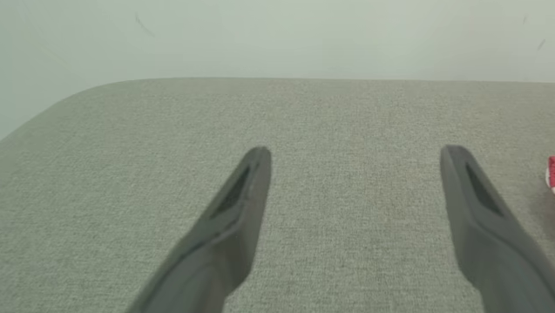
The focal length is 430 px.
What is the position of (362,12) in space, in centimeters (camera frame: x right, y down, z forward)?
(12.2, -21.1, 59.8)

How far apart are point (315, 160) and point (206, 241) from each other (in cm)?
24.6

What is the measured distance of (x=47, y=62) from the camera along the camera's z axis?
718mm

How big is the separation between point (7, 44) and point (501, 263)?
813mm

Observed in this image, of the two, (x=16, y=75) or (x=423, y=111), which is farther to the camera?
(x=16, y=75)

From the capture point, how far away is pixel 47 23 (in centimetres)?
68.5

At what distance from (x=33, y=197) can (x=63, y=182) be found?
21mm

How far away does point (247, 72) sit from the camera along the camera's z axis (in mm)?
673

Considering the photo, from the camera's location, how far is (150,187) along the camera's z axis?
32.4cm

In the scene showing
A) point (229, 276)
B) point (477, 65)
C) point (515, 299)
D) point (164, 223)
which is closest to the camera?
point (515, 299)

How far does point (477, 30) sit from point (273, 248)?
50.1 cm

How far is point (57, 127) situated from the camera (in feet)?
1.434

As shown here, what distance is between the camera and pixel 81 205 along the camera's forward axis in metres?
0.317

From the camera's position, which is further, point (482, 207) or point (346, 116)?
point (346, 116)

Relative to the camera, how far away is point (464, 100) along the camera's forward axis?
0.394 metres

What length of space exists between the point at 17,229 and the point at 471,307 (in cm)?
29.1

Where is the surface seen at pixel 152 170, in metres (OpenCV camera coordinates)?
(-0.094, 0.010, 0.341)

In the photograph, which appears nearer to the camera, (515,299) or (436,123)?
(515,299)

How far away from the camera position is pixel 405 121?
364mm

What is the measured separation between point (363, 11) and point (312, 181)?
0.386 m

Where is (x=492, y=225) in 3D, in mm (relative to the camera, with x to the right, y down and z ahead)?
(41, 13, 75)

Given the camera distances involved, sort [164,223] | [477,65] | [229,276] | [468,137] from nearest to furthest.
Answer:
[229,276], [164,223], [468,137], [477,65]

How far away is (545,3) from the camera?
1.782 ft
